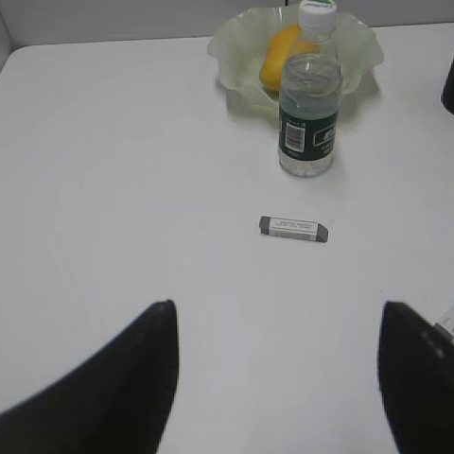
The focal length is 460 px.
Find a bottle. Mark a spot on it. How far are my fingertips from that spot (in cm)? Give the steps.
Where the fingertips would meet: at (277, 346), depth ≈ 12.0 cm
Bottle: at (311, 79), depth ≈ 41.2 cm
Ahead = object depth − fingertip depth = 41.2 − 12.0 = 29.2 cm
Right of the fingertips ≈ 3.7 cm
Down from the fingertips ≈ -15.0 cm
Straight-line distance = √(ahead² + right² + down²) = √(29.2² + 3.7² + (-15.0)²) = 33.0 cm
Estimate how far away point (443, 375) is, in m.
0.083
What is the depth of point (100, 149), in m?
0.523
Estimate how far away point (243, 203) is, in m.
0.468
